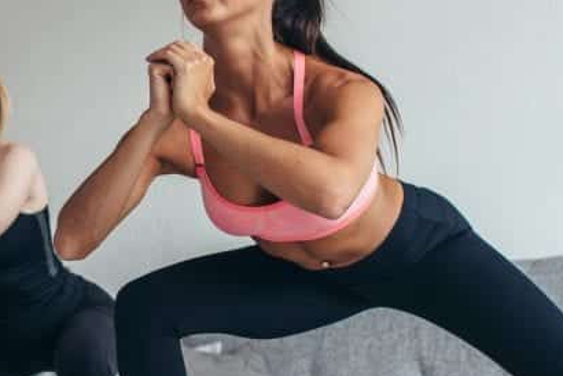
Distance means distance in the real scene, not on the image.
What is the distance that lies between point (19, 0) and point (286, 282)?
314 cm

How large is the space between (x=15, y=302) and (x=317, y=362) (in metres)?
1.16

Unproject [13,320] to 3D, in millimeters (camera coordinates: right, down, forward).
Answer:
(-582, 287, 3179)

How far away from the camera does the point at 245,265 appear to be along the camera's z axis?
238 centimetres

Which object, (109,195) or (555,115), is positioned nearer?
(109,195)

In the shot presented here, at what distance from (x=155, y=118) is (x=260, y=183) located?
0.19 meters

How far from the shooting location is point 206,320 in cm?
234

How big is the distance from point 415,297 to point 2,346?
128cm

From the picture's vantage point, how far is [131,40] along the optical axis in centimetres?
494

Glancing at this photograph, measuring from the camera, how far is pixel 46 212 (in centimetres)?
336

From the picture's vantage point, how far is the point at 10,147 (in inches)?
131

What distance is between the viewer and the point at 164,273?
7.92 ft

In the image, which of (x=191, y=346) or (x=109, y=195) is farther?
(x=191, y=346)

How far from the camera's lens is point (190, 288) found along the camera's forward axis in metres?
2.36

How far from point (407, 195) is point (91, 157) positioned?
2.77 metres

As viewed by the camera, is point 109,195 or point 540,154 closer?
point 109,195

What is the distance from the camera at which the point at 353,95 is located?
2.23 metres

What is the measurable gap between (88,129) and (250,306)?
8.96 feet

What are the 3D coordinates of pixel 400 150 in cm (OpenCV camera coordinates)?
(35, -11, 435)

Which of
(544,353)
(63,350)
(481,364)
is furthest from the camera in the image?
(481,364)

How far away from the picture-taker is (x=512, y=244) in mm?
4194

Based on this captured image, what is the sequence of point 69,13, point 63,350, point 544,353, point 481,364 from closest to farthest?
1. point 544,353
2. point 63,350
3. point 481,364
4. point 69,13

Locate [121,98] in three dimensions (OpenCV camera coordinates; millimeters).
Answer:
(-535, -300, 4924)
